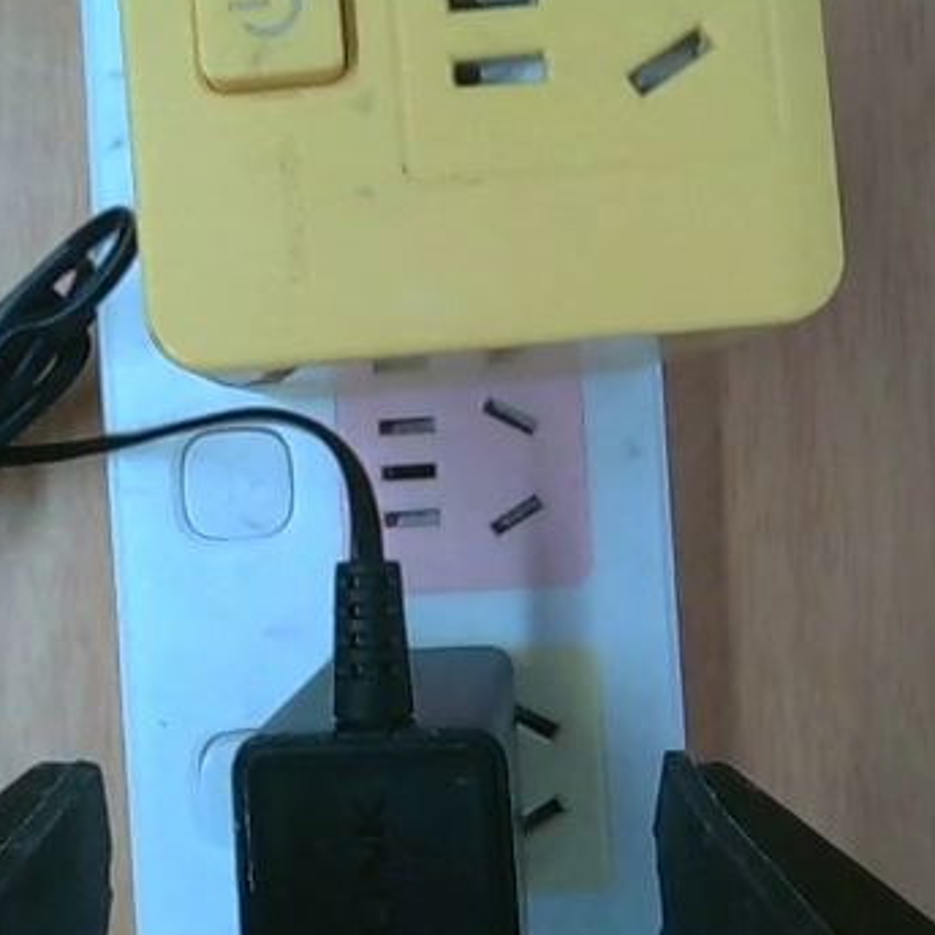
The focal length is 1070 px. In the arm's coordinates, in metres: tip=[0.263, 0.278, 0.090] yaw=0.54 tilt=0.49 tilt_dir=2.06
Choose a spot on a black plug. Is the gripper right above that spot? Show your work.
Black plug: at (381, 909)
Spot straight below the gripper: (379, 810)
Error right in the picture ≈ 0.000 m
Error up in the picture ≈ -0.009 m
Picture right, in the arm's axes = (cos(yaw), sin(yaw)) = (cos(0.54), sin(0.54)) = (0.858, 0.514)
Picture up, in the arm's axes = (-sin(yaw), cos(yaw)) = (-0.514, 0.858)
Move = error right × picture right + error up × picture up = 0.000 × (0.858, 0.514) + (-0.009) × (-0.514, 0.858) = (0.005, -0.008) m
Goal = tip + move = (0.263, 0.278) + (0.005, -0.008) = (0.268, 0.270) m
Length of the move = √(0.005² + (-0.008)²) = 0.009 m
Lined up (within 0.02 m)? 0.009 < 0.02, so yes
